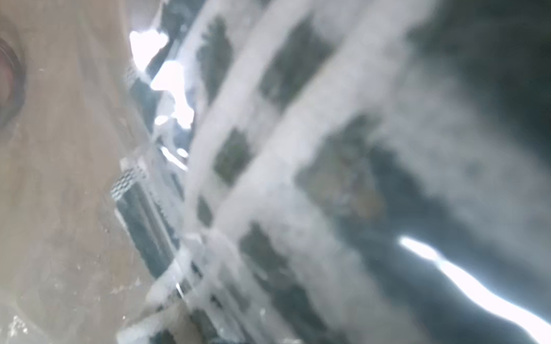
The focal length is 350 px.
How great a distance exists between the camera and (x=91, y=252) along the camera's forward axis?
14.5 centimetres

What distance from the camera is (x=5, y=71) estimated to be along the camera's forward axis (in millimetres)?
192

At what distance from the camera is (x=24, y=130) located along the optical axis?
178mm

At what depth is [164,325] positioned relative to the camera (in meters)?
0.119

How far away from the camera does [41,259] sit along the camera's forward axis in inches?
6.35

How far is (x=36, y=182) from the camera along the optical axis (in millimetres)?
169

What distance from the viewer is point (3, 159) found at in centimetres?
18.9

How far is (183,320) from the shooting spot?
0.115 m
